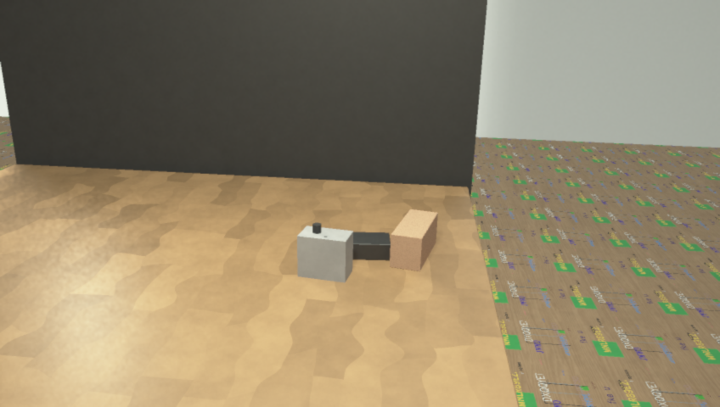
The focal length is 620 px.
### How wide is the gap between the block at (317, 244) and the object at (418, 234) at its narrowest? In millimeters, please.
59

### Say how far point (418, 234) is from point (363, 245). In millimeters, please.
89

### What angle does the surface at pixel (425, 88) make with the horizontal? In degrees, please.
90

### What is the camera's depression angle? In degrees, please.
19

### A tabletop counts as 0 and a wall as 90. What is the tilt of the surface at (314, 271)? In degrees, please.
90

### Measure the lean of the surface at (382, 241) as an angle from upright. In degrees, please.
88

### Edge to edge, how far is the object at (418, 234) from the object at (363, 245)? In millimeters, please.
5

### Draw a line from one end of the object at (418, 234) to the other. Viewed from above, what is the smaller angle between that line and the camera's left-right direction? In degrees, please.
72

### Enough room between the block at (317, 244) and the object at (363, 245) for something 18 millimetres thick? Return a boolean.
true

